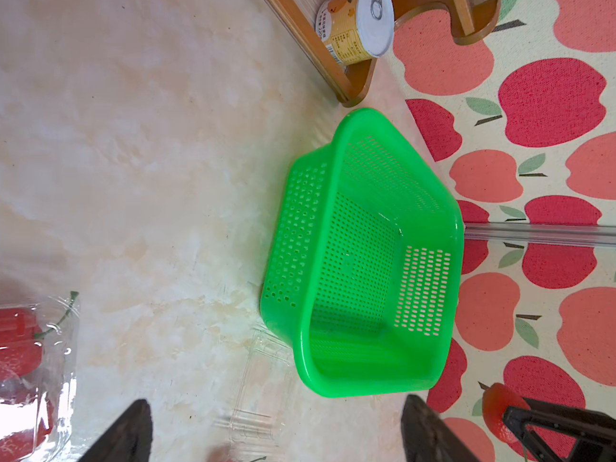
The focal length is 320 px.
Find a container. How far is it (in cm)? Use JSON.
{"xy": [365, 261], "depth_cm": 49.7}
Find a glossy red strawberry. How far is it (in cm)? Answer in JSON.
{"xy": [498, 398], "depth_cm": 28.8}
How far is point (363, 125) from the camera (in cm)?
31.8
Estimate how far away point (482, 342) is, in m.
0.764
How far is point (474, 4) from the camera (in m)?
0.327
